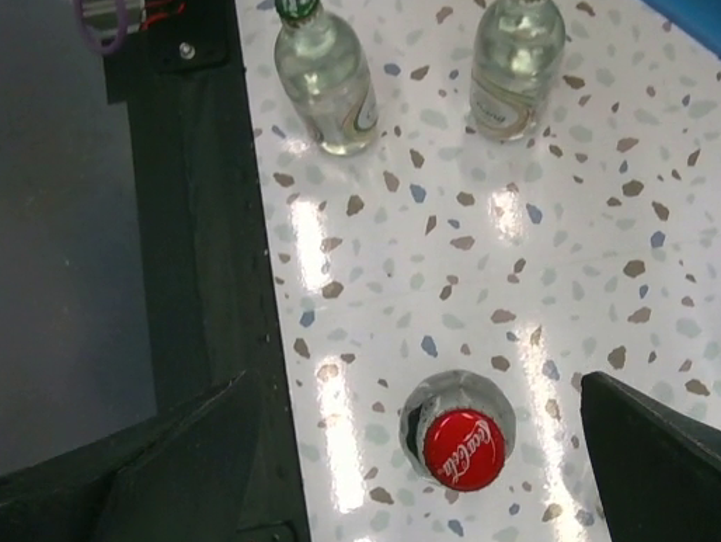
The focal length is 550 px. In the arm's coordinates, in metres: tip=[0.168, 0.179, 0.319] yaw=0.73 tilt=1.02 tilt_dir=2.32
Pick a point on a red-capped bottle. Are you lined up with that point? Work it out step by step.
Red-capped bottle: pixel (459, 421)
Going straight down, the gripper lands at: (429, 391)
Gap right in the image ≈ 0.012 m
Gap up in the image ≈ -0.011 m
Image right, in the arm's axes = (cos(yaw), sin(yaw)) = (cos(0.73), sin(0.73)) = (0.745, 0.667)
Image up, in the arm's axes = (-sin(yaw), cos(yaw)) = (-0.667, 0.745)
Move = gap right · image right + gap up · image up = 0.012 · (0.745, 0.667) + (-0.011) · (-0.667, 0.745) = (0.016, 0.000) m
Target = tip + move = (0.168, 0.179) + (0.016, 0.000) = (0.184, 0.179) m
Length of the move = √(0.016² + 0.000²) = 0.016 m
Lined up (within 0.02 m)? 0.016 < 0.02, so yes
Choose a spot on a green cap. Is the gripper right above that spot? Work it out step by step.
Green cap: pixel (296, 0)
Going straight down, the gripper lands at: (429, 391)
Gap right in the image ≈ -0.080 m
Gap up in the image ≈ 0.234 m
Image right, in the arm's axes = (cos(yaw), sin(yaw)) = (cos(0.73), sin(0.73)) = (0.745, 0.667)
Image up, in the arm's axes = (-sin(yaw), cos(yaw)) = (-0.667, 0.745)
Move = gap right · image right + gap up · image up = -0.080 · (0.745, 0.667) + 0.234 · (-0.667, 0.745) = (-0.216, 0.121) m
Target = tip + move = (0.168, 0.179) + (-0.216, 0.121) = (-0.048, 0.300) m
Length of the move = √((-0.216)² + 0.121²) = 0.248 m
Lined up (within 0.02 m)? 0.248 ≥ 0.02, so no
